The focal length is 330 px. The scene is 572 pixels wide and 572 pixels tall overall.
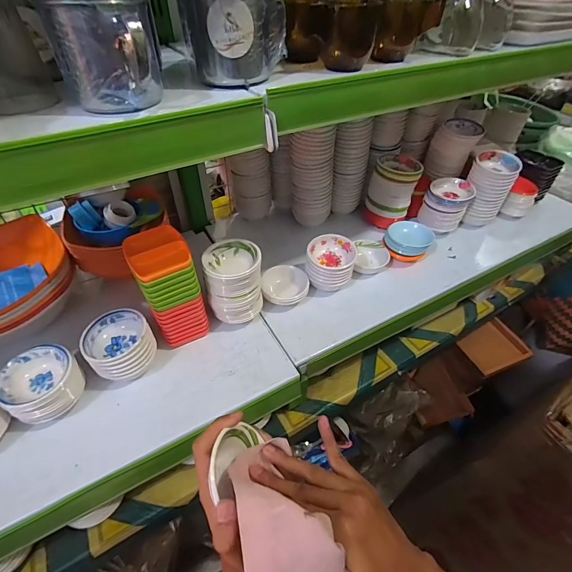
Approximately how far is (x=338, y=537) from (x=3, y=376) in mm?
449

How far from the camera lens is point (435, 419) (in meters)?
0.992

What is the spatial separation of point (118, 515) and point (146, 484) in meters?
0.050

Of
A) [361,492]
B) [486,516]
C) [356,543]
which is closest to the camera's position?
[356,543]

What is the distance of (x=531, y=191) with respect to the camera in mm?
776

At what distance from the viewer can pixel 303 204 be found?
0.735 metres

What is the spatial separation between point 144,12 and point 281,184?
0.483 meters

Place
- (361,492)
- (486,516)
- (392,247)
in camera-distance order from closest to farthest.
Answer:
(361,492), (392,247), (486,516)

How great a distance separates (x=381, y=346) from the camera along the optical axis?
27.76 inches

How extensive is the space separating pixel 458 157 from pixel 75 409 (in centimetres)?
86.9

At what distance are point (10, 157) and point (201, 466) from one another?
285 mm

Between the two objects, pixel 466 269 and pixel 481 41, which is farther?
pixel 466 269

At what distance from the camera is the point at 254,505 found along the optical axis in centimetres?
24.2

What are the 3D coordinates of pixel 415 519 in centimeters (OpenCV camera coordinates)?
(37.8, 68.0, 96.7)

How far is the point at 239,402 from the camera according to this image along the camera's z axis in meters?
0.480

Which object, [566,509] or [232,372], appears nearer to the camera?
[232,372]

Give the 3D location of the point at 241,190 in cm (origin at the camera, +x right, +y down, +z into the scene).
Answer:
(-10.0, -21.3, 74.1)

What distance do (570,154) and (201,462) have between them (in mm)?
1264

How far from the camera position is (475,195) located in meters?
0.715

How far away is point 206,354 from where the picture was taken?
1.745 feet

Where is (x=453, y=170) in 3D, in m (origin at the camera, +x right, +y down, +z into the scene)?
(0.386, -0.267, 0.766)

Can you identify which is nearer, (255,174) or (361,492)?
(361,492)

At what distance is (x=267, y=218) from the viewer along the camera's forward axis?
818 mm
